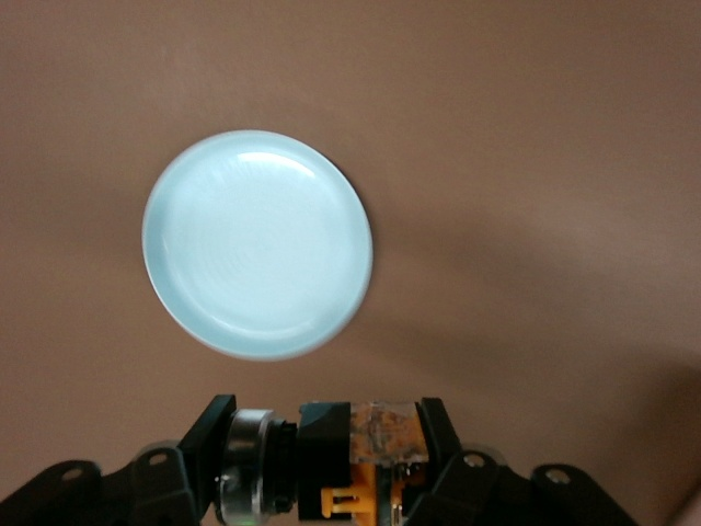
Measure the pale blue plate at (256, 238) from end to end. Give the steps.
Physical span ≈ 19.1 cm
Edge pixels: (173, 161), (341, 329)
Apparent span = √((341 − 173)² + (329 − 161)²) = 238 px
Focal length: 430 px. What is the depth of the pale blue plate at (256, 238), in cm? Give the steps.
Distance from the camera = focal length × physical span / apparent span = 430 × 19.1 / 238 = 34.5 cm
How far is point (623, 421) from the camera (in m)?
0.39
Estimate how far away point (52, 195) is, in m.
0.36
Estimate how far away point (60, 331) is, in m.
0.38
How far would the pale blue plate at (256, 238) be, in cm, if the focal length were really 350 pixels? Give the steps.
Distance from the camera = focal length × physical span / apparent span = 350 × 19.1 / 238 = 28.1 cm
